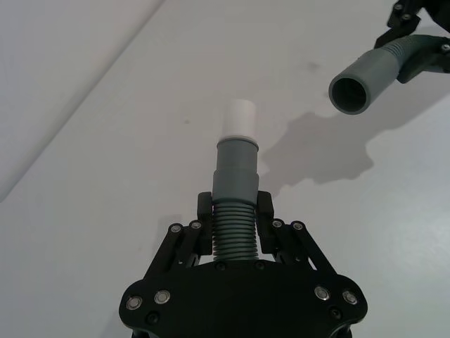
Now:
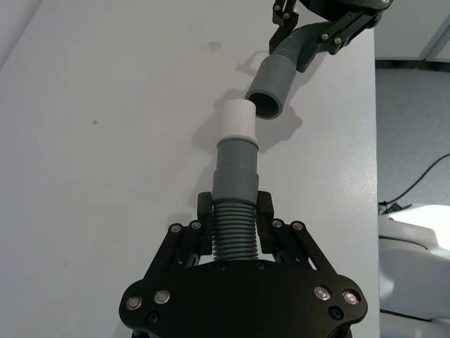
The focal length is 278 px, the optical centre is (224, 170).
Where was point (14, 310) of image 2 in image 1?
[96, 276]
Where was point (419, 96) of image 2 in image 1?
out of view
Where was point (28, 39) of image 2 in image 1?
[152, 40]
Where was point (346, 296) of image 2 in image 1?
on the gripper
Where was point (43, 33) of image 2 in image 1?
[165, 37]
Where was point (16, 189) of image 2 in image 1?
[117, 168]
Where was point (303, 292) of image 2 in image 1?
on the gripper
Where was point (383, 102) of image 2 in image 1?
out of view
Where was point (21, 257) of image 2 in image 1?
[110, 230]
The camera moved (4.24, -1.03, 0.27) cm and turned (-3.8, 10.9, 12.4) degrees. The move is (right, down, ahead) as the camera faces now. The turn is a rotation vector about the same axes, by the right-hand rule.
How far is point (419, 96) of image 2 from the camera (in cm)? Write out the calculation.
Same point in image 1: out of view, so can't triangulate
Depth by eye ≈ 113.5 cm
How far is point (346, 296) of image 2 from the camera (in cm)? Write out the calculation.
Same point in image 1: it moves with the camera, so can't triangulate
Depth by eye ≈ 9.6 cm
